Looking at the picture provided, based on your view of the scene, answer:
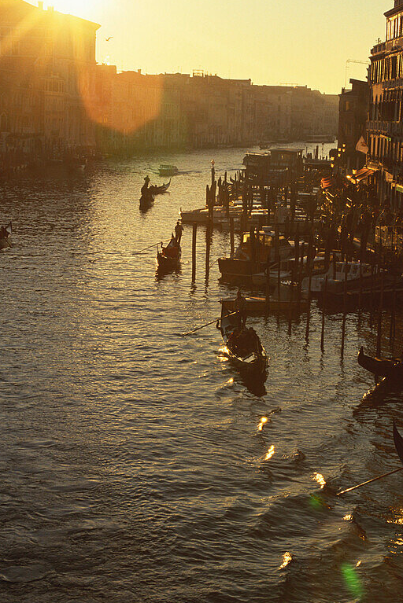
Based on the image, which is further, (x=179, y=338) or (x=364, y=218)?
(x=364, y=218)

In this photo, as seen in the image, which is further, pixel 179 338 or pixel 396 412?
pixel 179 338

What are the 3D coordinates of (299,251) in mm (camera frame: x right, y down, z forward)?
(4362, -2207, 43000)

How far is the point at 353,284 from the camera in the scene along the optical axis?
40104 millimetres

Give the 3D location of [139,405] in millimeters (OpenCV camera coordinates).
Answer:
(-1709, 2874, 26898)

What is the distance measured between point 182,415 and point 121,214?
167 ft

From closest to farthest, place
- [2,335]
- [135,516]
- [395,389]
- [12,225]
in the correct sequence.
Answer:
[135,516]
[395,389]
[2,335]
[12,225]

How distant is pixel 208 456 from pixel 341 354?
10.2 m

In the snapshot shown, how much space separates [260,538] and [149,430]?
20.9ft

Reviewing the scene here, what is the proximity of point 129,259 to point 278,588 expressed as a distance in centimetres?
3695

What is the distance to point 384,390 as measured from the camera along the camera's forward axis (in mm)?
28035

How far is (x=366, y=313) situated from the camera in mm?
39189

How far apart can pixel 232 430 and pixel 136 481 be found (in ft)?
13.3

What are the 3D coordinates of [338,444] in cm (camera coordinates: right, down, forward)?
(339, 353, 2391)

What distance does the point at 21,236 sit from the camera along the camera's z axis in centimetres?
6045

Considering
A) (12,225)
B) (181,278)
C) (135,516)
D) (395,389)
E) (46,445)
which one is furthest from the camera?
(12,225)

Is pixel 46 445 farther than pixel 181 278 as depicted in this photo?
No

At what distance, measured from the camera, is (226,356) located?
3194 cm

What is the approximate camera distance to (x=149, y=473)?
22.2m

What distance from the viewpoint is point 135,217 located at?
74688 millimetres

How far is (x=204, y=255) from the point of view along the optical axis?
56142mm

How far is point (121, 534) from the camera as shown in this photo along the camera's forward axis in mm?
19247

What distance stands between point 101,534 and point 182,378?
10.7 meters
